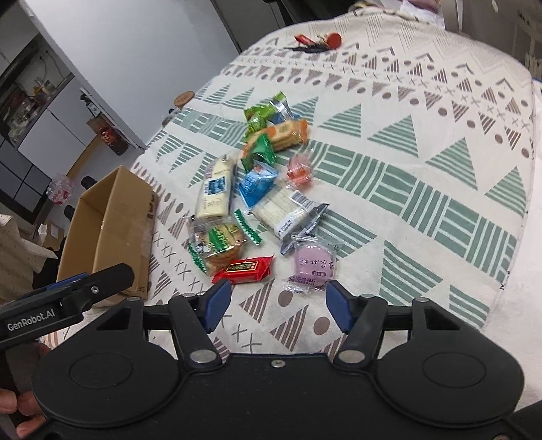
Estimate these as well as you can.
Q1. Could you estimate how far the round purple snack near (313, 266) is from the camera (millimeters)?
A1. about 224 millimeters

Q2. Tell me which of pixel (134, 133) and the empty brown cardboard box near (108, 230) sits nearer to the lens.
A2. the empty brown cardboard box near (108, 230)

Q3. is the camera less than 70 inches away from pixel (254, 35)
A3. yes

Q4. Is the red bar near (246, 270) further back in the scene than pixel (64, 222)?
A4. no

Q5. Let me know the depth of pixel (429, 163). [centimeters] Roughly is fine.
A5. about 26 centimeters

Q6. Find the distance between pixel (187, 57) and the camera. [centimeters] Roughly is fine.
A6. about 127 centimeters

